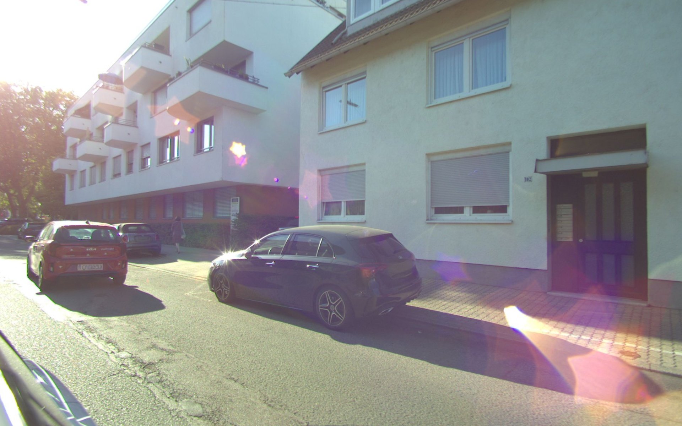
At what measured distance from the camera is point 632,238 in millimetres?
6201

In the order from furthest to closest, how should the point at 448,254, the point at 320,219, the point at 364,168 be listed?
the point at 320,219 → the point at 364,168 → the point at 448,254

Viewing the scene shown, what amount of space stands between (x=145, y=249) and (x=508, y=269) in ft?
46.0

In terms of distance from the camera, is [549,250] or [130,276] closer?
[549,250]

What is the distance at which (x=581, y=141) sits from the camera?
644cm

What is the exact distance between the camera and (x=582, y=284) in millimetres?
6637

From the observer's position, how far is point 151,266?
1432 cm

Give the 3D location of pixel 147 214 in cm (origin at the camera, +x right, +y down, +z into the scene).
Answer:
(-1348, 20, 2544)

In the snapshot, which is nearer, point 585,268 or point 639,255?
point 639,255

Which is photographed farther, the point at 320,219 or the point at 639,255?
the point at 320,219

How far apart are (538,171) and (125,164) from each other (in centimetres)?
2577

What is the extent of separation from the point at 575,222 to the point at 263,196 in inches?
533

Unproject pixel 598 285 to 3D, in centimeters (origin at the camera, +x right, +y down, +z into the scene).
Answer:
(478, 130, 644)

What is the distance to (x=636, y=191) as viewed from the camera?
244 inches

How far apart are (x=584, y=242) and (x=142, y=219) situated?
88.1 ft

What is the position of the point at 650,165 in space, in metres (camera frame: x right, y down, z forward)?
(4.68, -0.66, 5.27)

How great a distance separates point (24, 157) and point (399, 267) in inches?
2350

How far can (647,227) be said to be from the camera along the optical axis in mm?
6011

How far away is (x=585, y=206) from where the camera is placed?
21.8ft

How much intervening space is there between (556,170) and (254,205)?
13.5 meters

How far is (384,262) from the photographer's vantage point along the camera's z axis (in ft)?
17.1

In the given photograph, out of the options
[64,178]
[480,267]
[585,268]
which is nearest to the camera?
[585,268]

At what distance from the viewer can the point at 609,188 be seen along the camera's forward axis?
639 centimetres
